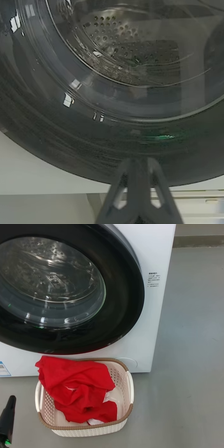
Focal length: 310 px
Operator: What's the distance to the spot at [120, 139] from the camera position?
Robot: Approximately 45.3 centimeters.
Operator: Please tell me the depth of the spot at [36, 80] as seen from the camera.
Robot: I'd say 43.7 centimeters.
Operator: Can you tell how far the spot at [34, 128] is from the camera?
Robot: The spot at [34, 128] sits about 42.7 centimeters away.
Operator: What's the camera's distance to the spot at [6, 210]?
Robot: Roughly 96.6 centimeters.
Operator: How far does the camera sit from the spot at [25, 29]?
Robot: 41.4 centimeters from the camera.
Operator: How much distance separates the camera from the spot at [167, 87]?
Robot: 43.2 centimeters from the camera.
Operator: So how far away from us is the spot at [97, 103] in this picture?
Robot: The camera is 45.2 centimeters from the spot at [97, 103].
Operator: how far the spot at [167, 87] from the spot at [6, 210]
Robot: Roughly 75.4 centimeters in a straight line.
